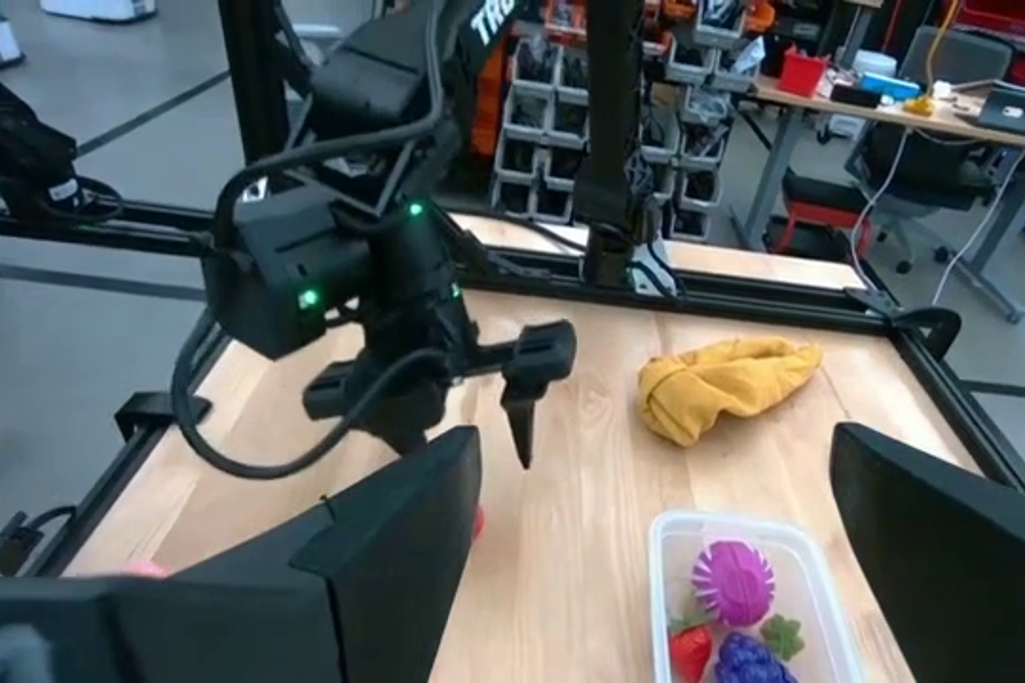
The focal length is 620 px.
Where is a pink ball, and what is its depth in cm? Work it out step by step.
Pixel: (733, 572)
Edge pixels: (733, 541), (733, 627)
Apparent size = 627 − 541 = 86 px
Real size ≈ 5.3 cm
Depth = focal length × real size / apparent size = 620 × 5.3 / 86 = 38.2 cm
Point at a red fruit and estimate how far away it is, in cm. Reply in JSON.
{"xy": [691, 646], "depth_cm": 37.3}
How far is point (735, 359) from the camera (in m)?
0.605
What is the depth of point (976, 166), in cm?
270.6
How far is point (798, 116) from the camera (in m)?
2.427
